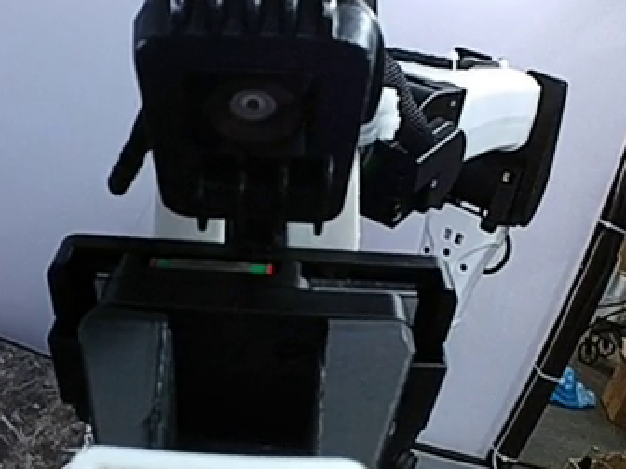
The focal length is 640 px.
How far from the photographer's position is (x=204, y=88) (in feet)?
0.369

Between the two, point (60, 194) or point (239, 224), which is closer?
point (239, 224)

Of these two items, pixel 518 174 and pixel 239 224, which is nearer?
pixel 239 224

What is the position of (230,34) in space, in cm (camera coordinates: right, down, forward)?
(-1.3, -3.3, 10.0)

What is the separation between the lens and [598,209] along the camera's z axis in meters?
0.740

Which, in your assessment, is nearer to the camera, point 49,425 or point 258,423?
point 258,423

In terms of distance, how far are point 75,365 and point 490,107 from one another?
30.8 cm

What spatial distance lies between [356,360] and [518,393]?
2.431 ft

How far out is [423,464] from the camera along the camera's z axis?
77.5 centimetres

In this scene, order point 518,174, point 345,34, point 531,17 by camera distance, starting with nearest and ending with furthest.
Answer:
point 345,34 < point 518,174 < point 531,17

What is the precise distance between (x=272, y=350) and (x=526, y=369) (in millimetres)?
723

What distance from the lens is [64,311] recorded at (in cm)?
14.6

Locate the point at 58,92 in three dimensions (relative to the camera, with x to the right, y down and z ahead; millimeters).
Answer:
(-300, -171, 706)

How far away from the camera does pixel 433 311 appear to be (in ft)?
0.515

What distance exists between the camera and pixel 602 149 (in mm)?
722

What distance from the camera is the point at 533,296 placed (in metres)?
0.769

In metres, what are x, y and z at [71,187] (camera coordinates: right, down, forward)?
(-0.291, -0.058, 0.734)

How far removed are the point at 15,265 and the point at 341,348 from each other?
730 mm

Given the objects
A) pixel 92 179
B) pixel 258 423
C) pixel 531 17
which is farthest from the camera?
pixel 92 179

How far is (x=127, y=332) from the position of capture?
0.134 metres

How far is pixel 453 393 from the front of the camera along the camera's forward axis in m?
0.802

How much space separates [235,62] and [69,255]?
0.248 feet

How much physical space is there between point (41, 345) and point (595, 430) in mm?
3018
